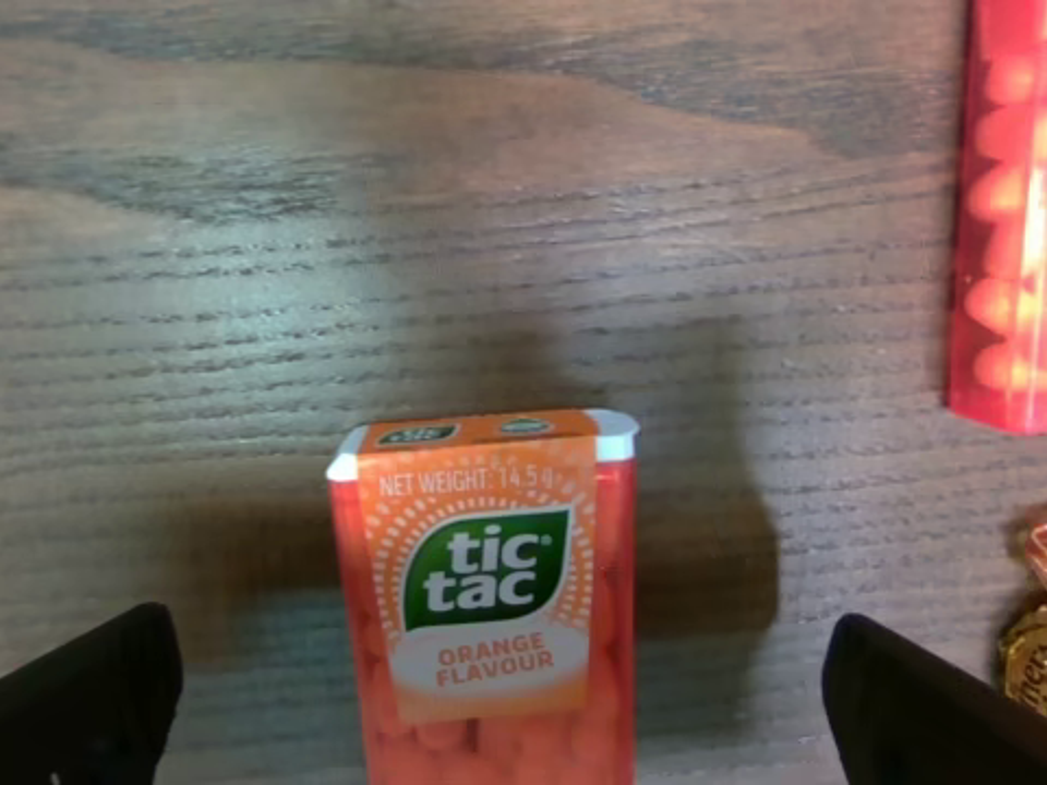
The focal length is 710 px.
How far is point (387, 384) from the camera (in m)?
0.103
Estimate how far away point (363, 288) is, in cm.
10.0
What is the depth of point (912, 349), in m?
0.105
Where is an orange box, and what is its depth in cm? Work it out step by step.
Position in the image: (480, 500)
Opposite edges: (347, 597), (631, 597)
Apparent size = 631 − 347 = 284 px
Physical size ≈ 3.7 cm
Depth = focal length × physical size / apparent size = 710 × 3.7 / 284 = 9.2 cm
